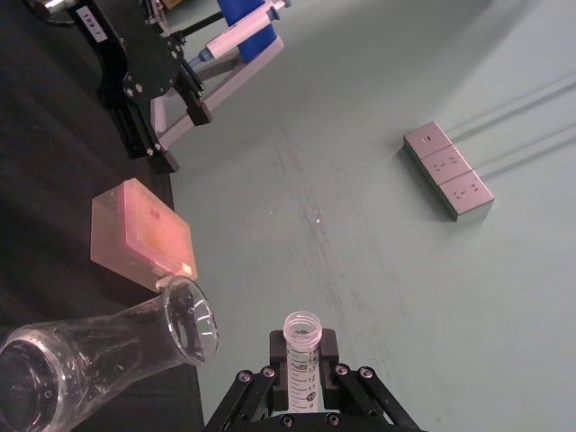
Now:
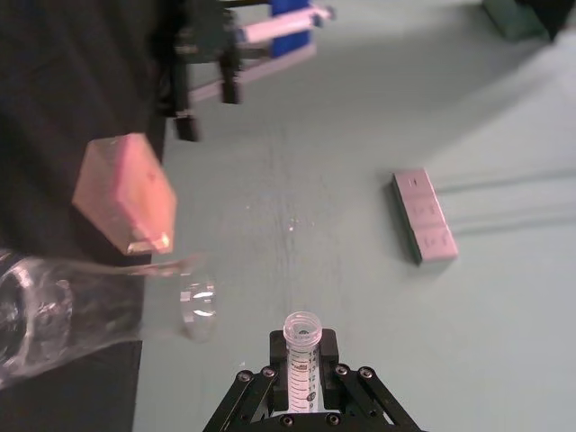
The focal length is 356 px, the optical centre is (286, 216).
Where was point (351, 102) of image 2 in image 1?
[342, 78]
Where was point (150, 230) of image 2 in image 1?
[169, 264]
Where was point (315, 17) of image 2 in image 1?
[272, 11]
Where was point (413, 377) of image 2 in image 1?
[480, 334]
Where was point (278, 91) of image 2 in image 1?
[269, 91]
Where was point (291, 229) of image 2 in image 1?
[318, 221]
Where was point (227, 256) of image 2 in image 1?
[264, 265]
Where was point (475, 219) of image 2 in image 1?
[503, 156]
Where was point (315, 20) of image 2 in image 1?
[273, 13]
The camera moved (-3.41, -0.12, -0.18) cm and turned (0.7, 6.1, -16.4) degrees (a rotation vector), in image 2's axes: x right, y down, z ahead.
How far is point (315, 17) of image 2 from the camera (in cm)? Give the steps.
Same point in image 1: (272, 11)
Lens distortion: small
Corrected for the turn = (272, 11) rotated by (-0.7, -6.1, 16.4) degrees = (292, 15)
Shift in x = 292 - 315 = -23 px
Pixels from centre = 292 - 286 = 6 px
Depth = (focal length * move right - pixels from centre * move ahead) / shift = (356 * (-3.41) - 6 * (-0.18)) / (-23) = (-1213.96 - (-1.08)) / (-23) = -1212.88 / (-23) = 52.7 cm
